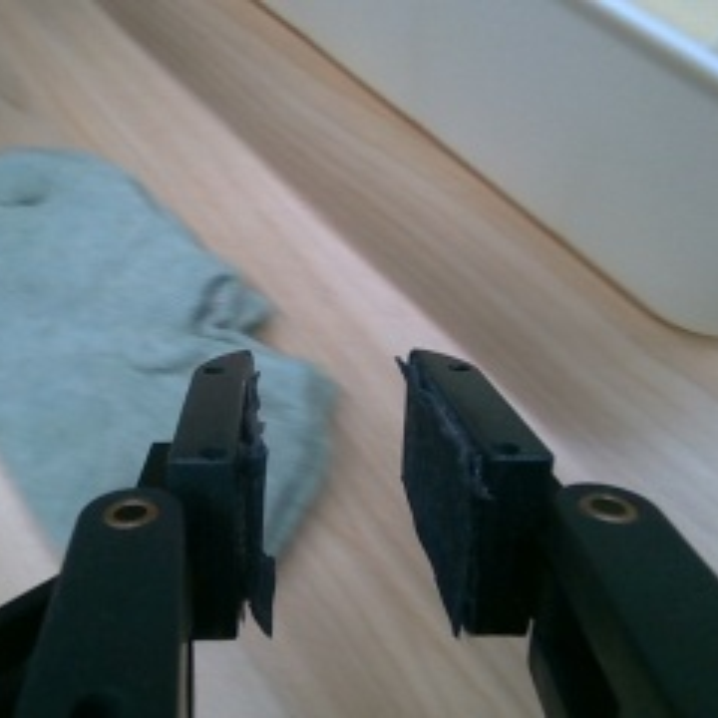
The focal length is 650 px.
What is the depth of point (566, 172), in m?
0.159
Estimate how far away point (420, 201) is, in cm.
19.8
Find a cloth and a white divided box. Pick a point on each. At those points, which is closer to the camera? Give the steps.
Cloth: at (91, 306), depth ≈ 18.8 cm
White divided box: at (689, 127), depth ≈ 12.1 cm
Comparison: 12.1 < 18.8
Answer: white divided box
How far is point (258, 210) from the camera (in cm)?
20.5
